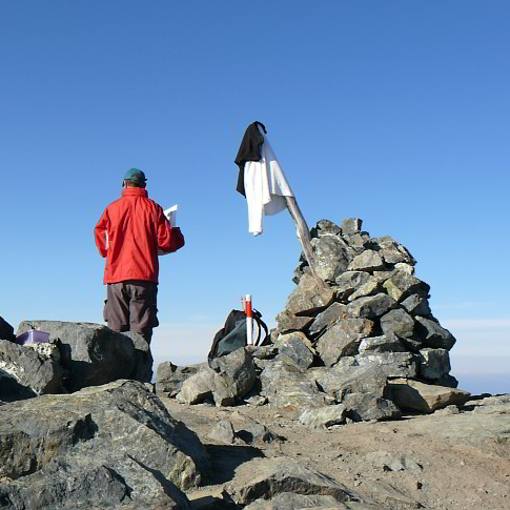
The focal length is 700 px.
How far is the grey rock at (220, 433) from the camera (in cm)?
728.9
